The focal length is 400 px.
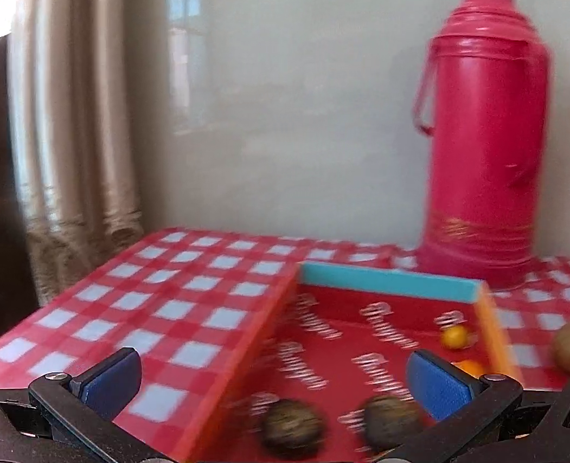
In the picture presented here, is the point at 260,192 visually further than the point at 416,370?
Yes

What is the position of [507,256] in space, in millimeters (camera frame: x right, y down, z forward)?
(255, 25, 413)

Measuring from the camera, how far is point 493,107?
0.366m

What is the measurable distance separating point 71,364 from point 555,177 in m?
0.646

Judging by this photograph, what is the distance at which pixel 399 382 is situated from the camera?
0.926 ft

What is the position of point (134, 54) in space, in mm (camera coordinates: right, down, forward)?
(-256, -308, 615)

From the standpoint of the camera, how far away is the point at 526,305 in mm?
383

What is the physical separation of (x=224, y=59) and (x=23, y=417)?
1.956 feet

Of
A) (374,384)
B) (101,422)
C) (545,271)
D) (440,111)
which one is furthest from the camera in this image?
(545,271)

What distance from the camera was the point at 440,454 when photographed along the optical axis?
0.062 metres

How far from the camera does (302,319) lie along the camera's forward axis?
365 millimetres

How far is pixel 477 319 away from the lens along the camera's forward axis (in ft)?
1.010

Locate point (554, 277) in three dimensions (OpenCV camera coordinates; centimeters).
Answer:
(35.2, 5.5, 44.1)

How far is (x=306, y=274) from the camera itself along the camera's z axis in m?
0.361

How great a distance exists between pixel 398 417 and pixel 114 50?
2.037 feet

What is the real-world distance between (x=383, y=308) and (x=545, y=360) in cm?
16.3

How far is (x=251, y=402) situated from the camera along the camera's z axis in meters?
0.250

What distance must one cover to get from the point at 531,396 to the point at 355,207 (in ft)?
1.705

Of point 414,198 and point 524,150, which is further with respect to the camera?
point 414,198

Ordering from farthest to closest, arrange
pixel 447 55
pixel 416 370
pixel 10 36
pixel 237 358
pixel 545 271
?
pixel 10 36, pixel 545 271, pixel 447 55, pixel 237 358, pixel 416 370

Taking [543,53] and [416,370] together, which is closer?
[416,370]

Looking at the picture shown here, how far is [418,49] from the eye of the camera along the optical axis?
1.662 feet

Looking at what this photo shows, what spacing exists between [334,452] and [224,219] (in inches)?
19.05
